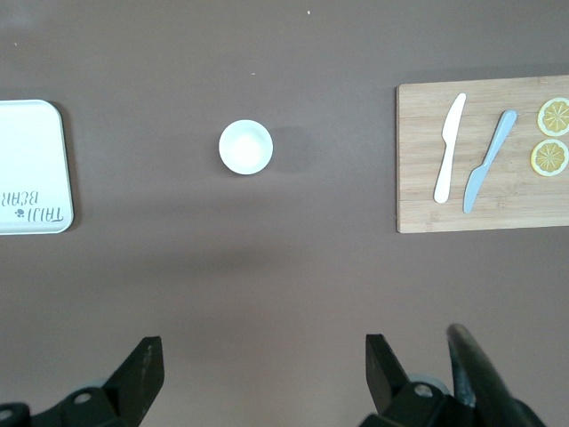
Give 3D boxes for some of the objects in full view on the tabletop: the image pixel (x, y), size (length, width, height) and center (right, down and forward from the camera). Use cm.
1. white round cup: [245, 147], [7.9, 7.4, 6.3], [-5.7, -10.2, 53.6] cm

